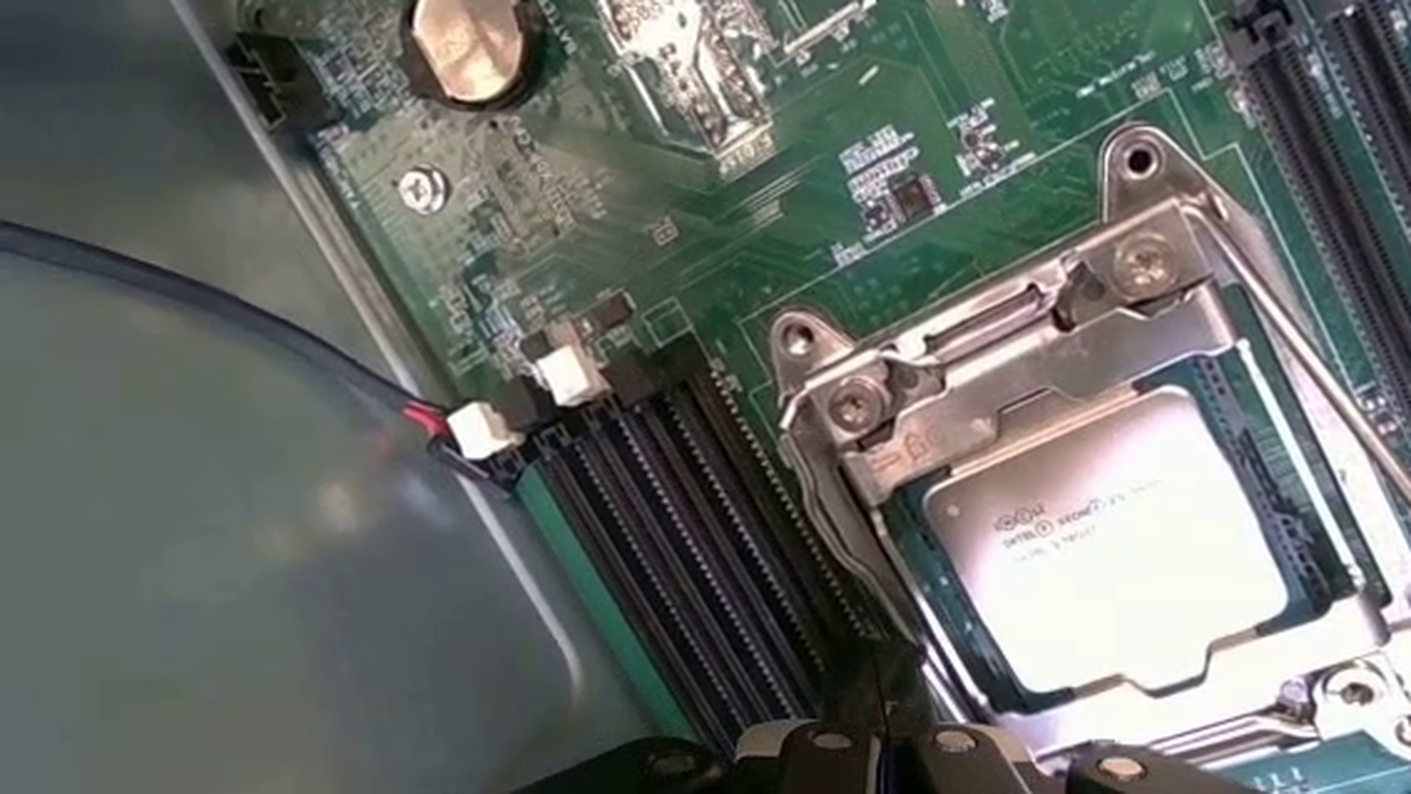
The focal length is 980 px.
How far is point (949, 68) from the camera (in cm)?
14.0
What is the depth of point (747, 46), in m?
0.147
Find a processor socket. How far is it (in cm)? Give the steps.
Pixel: (1063, 531)
Edge pixels: (985, 623), (1239, 486)
Span in the image = sqrt((1239 - 985)**2 + (623 - 486)**2) = 289 px
Real span ~ 4.3 cm
Depth = focal length * real span / span in the image = 980 * 4.3 / 289 = 14.6 cm
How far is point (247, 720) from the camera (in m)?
0.124
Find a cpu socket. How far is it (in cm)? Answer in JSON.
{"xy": [1126, 526], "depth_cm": 14.3}
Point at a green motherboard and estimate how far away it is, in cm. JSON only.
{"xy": [926, 3], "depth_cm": 13.8}
